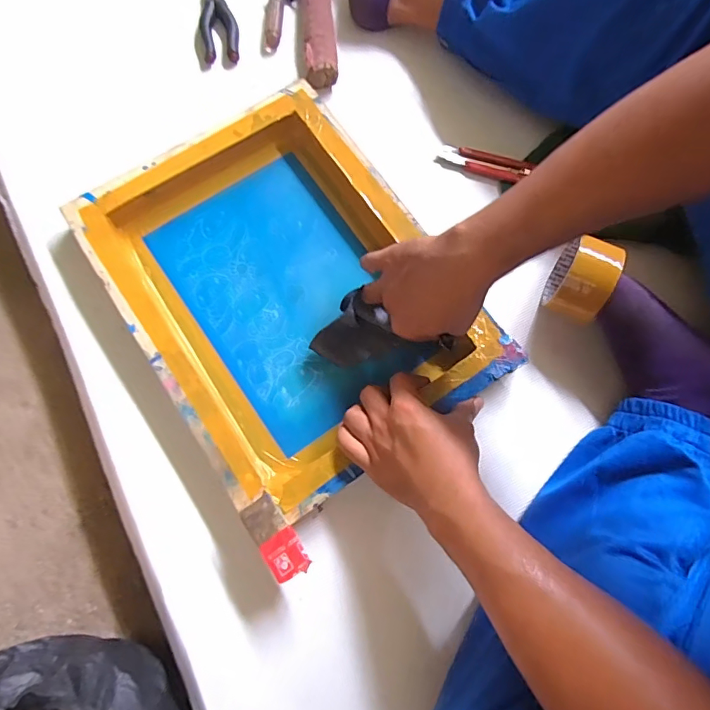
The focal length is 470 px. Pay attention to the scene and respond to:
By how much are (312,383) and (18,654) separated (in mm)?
358

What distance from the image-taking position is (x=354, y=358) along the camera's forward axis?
0.51 m

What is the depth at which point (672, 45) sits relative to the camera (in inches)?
17.54

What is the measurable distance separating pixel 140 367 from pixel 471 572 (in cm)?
38.2

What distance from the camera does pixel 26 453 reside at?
539 millimetres

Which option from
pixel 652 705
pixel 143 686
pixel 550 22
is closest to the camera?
pixel 652 705

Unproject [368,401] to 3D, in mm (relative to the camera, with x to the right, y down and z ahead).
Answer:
(13, 44, 454)

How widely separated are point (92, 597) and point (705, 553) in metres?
0.58

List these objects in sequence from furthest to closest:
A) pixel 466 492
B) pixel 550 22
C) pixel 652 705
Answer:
1. pixel 550 22
2. pixel 466 492
3. pixel 652 705

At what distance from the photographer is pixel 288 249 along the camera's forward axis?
0.54 m

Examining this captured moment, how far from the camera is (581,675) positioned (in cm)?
28.6

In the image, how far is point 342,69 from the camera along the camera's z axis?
0.59 m

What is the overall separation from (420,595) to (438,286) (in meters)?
0.30

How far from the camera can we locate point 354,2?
0.60 metres

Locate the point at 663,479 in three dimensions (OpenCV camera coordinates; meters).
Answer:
(0.277, 0.112, 0.427)

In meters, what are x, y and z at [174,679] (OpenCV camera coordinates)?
(-0.171, 0.309, 0.452)

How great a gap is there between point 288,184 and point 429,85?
229 mm

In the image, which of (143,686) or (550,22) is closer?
(143,686)

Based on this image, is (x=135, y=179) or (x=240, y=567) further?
(x=135, y=179)

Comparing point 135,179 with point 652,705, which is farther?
point 135,179

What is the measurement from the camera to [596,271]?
0.48 metres

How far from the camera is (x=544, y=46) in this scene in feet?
1.69

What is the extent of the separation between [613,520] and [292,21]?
2.239ft
